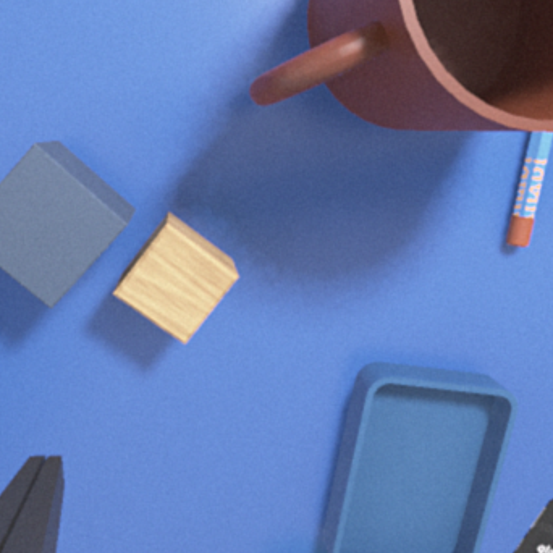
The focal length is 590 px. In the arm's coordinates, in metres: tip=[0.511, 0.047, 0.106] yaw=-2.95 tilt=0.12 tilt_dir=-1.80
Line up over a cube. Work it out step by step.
Cube: at (177, 278)
Spot straight below the gripper: (110, 309)
Error right in the picture ≈ 0.030 m
Error up in the picture ≈ 0.023 m
Picture right, in the arm's axes = (cos(yaw), sin(yaw)) = (cos(-2.95), sin(-2.95)) = (-0.982, -0.190)
Picture up, in the arm's axes = (-sin(yaw), cos(yaw)) = (0.190, -0.982)
Move = error right × picture right + error up × picture up = 0.030 × (-0.982, -0.190) + 0.023 × (0.190, -0.982) = (-0.025, -0.028) m
Target = tip + move = (0.511, 0.047) + (-0.025, -0.028) = (0.486, 0.019) m
Length of the move = √((-0.025)² + (-0.028)²) = 0.038 m
Lined up before moving (within 0.02 m)? 0.038 ≥ 0.02, so no
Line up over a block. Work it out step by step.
Block: at (47, 220)
Spot straight below the gripper: (110, 309)
Error right in the picture ≈ -0.016 m
Error up in the picture ≈ 0.047 m
Picture right, in the arm's axes = (cos(yaw), sin(yaw)) = (cos(-2.95), sin(-2.95)) = (-0.982, -0.190)
Picture up, in the arm's axes = (-sin(yaw), cos(yaw)) = (0.190, -0.982)
Move = error right × picture right + error up × picture up = -0.016 × (-0.982, -0.190) + 0.047 × (0.190, -0.982) = (0.025, -0.043) m
Target = tip + move = (0.511, 0.047) + (0.025, -0.043) = (0.536, 0.004) m
Length of the move = √(0.025² + (-0.043)²) = 0.050 m
Lined up before moving (within 0.02 m)? 0.050 ≥ 0.02, so no
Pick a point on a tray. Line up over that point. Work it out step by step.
Tray: at (417, 472)
Spot straight below the gripper: (110, 309)
Error right in the picture ≈ 0.148 m
Error up in the picture ≈ -0.085 m
Picture right, in the arm's axes = (cos(yaw), sin(yaw)) = (cos(-2.95), sin(-2.95)) = (-0.982, -0.190)
Picture up, in the arm's axes = (-sin(yaw), cos(yaw)) = (0.190, -0.982)
Move = error right × picture right + error up × picture up = 0.148 × (-0.982, -0.190) + (-0.085) × (0.190, -0.982) = (-0.161, 0.055) m
Target = tip + move = (0.511, 0.047) + (-0.161, 0.055) = (0.350, 0.102) m
Length of the move = √((-0.161)² + 0.055²) = 0.170 m
Lined up before moving (within 0.02 m)? 0.170 ≥ 0.02, so no
